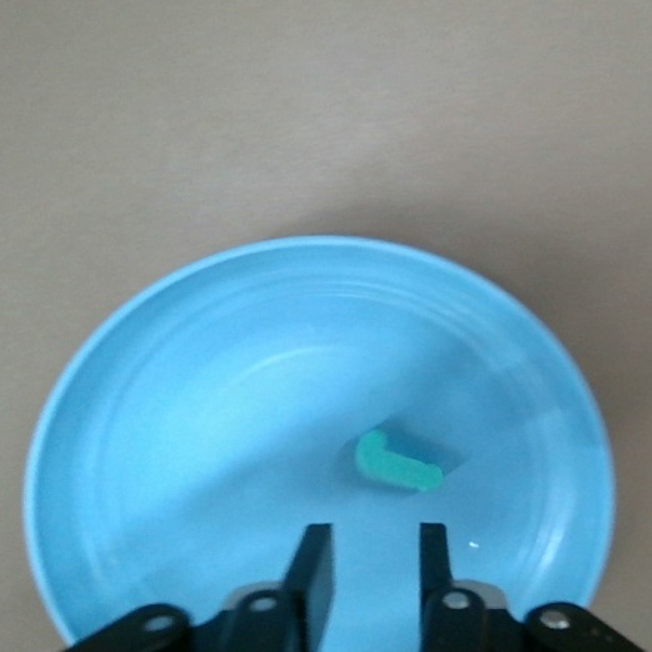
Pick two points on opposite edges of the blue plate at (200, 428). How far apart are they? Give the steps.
Actual span ≈ 19.3 cm
Edge pixels: (44, 408), (613, 510)
Span in the image = √((613 − 44)² + (510 − 408)²) = 578 px
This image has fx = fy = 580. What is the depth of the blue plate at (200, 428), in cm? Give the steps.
Depth = focal length × actual span / span in the image = 580 × 19.3 / 578 = 19.4 cm
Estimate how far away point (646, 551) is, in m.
0.238
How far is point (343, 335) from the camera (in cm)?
20.4
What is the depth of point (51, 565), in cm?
19.4
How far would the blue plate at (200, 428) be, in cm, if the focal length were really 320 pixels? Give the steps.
Depth = focal length × actual span / span in the image = 320 × 19.3 / 578 = 10.7 cm
